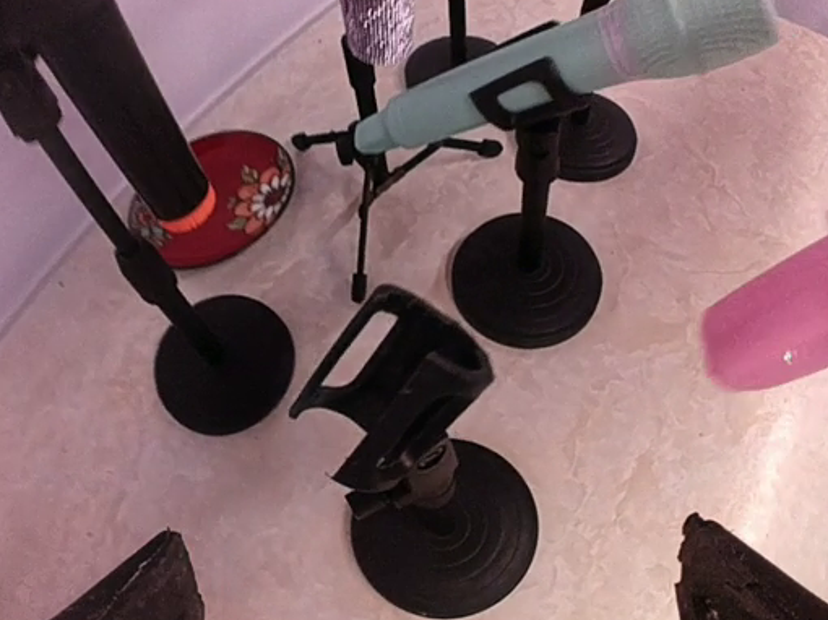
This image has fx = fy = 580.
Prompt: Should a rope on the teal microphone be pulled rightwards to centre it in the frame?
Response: No

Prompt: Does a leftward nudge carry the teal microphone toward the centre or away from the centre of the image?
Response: Toward the centre

